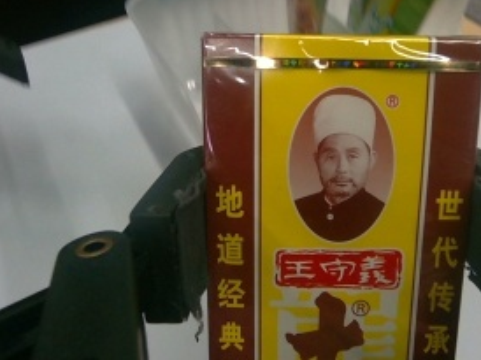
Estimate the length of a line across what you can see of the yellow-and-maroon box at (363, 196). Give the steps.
True size ≈ 5.4 cm
Edge pixels: (208, 196), (469, 196)
Size in pixels = 469 − 208 = 261 px
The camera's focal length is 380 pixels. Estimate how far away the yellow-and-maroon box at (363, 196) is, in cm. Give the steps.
Distance = focal length × true size / size in pixels = 380 × 5.4 / 261 = 7.9 cm
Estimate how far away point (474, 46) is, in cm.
7.3
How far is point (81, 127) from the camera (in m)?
0.316
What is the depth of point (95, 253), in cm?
6.3
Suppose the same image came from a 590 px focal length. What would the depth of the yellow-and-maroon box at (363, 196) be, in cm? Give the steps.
Distance = focal length × true size / size in pixels = 590 × 5.4 / 261 = 12.2 cm
